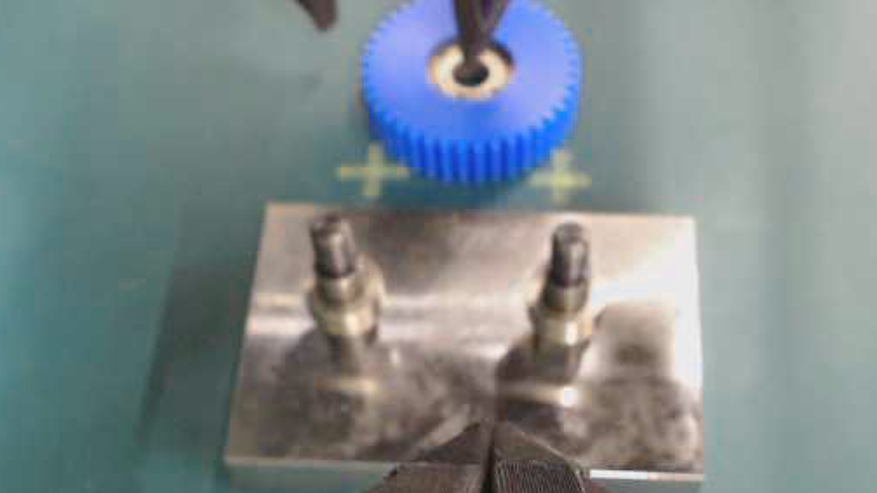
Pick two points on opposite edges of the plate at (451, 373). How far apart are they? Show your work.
Actual span ≈ 15.0 cm
Opposite edges: (243, 340), (701, 362)
Span in pixels = √((701 - 243)² + (362 - 340)²) = 459 px
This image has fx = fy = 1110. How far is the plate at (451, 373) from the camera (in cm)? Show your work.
Distance = focal length × actual span / span in pixels = 1110 × 15.0 / 459 = 36.3 cm
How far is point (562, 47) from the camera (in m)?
0.42
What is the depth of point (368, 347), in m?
0.36
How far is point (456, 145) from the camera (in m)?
0.40
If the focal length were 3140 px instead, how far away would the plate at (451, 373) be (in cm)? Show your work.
Distance = focal length × actual span / span in pixels = 3140 × 15.0 / 459 = 102.6 cm
